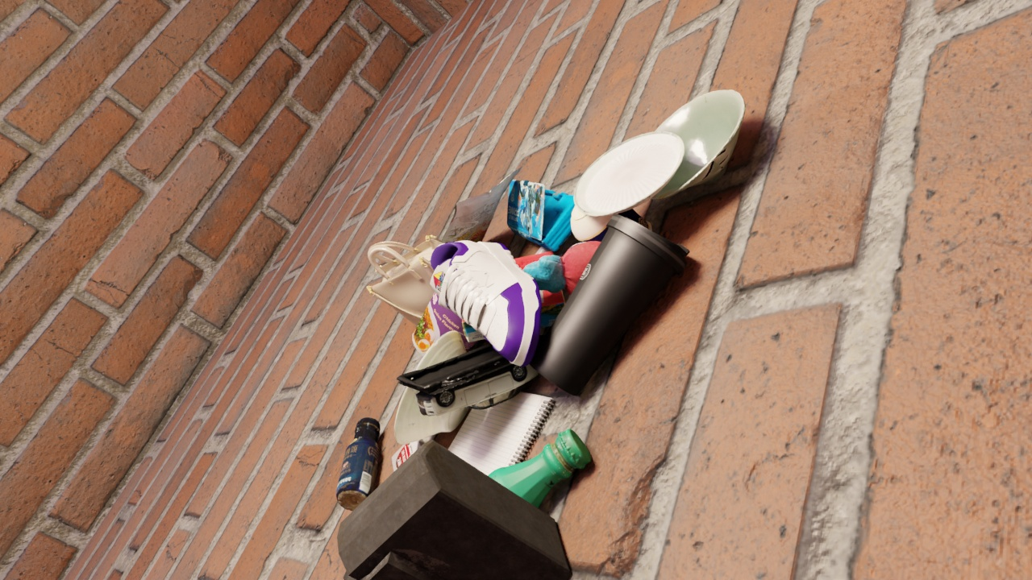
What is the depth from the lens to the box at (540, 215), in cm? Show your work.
Edges: (541, 184), (541, 247)
Actual span across the line of sight ≈ 10.1 cm
Span in the image = 247 - 184 = 63 px
Focal length ≈ 740 px
Distance = focal length * actual span / span in the image = 740 * 10.1 / 63 = 118.6 cm
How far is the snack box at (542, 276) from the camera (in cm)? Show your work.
Edges: (472, 343), (561, 257)
Actual span across the line of sight ≈ 17.8 cm
Span in the image = sqrt((561 - 472)^2 + (343 - 257)^2) = 124 px
Distance = focal length * actual span / span in the image = 740 * 17.8 / 124 = 106.2 cm
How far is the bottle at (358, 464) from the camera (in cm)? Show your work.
Edges: (371, 417), (348, 509)
Actual span across the line of sight ≈ 15.0 cm
Span in the image = sqrt((371 - 348)^2 + (509 - 417)^2) = 95 px
Distance = focal length * actual span / span in the image = 740 * 15.0 / 95 = 116.8 cm
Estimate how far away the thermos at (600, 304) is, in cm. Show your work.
Edges: (654, 232), (564, 391)
Actual span across the line of sight ≈ 22.1 cm
Span in the image = sqrt((654 - 564)^2 + (391 - 232)^2) = 183 px
Distance = focal length * actual span / span in the image = 740 * 22.1 / 183 = 89.4 cm
